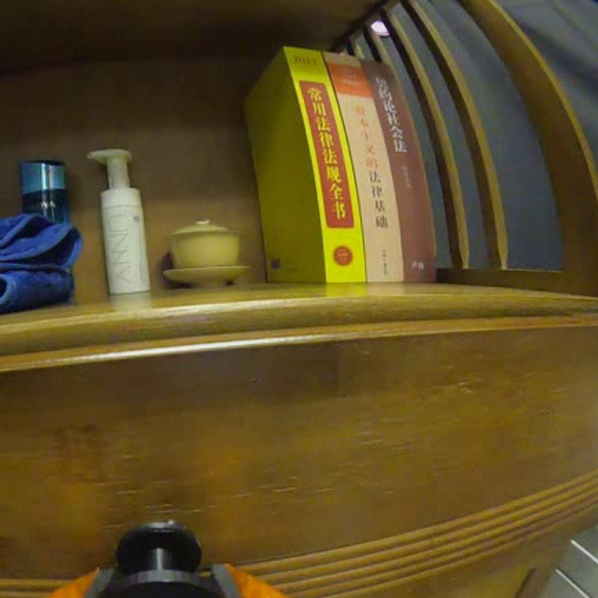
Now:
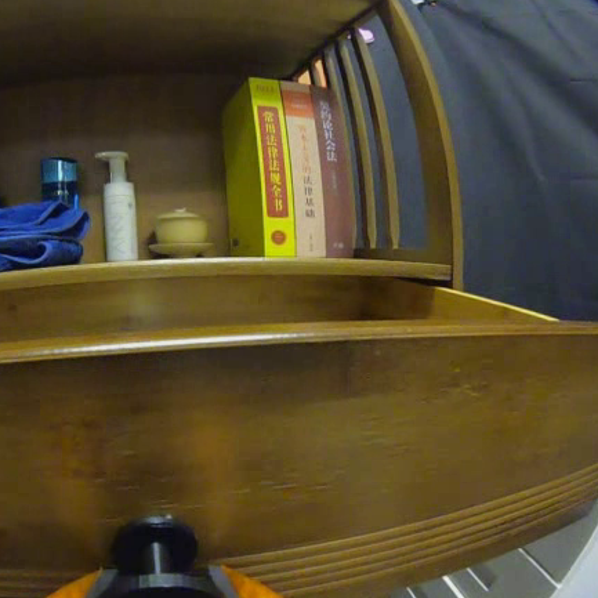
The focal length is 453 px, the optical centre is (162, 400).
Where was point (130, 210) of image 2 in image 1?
[137, 225]
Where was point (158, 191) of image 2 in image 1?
[171, 199]
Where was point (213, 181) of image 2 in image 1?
[241, 185]
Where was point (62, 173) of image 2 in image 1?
[47, 180]
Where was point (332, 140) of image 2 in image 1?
[397, 125]
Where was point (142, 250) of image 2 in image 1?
[155, 278]
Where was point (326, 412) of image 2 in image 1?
moved
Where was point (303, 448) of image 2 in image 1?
moved
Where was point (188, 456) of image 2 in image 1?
moved
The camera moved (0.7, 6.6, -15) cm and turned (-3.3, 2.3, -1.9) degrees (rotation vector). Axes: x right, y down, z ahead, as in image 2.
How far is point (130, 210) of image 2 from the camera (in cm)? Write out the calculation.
In image 1: (137, 225)
Lens distortion: too large to triangulate
Estimated depth ≈ 59.0 cm
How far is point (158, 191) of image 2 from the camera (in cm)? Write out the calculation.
In image 1: (171, 199)
Lens distortion: too large to triangulate
Estimated depth ≈ 61.5 cm
